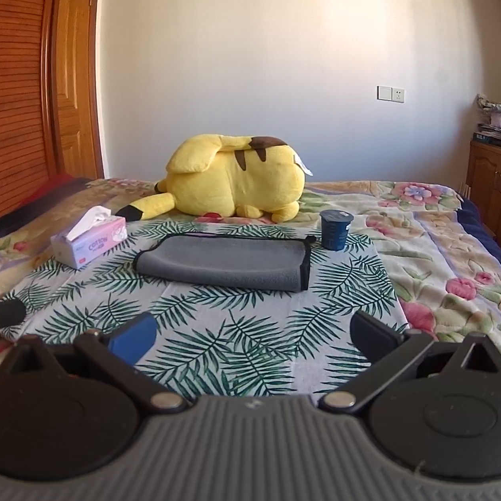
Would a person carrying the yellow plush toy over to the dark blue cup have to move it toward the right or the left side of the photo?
Right.
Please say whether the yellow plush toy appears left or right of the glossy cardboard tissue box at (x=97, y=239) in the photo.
Right.
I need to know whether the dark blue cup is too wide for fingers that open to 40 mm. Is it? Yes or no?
Yes.
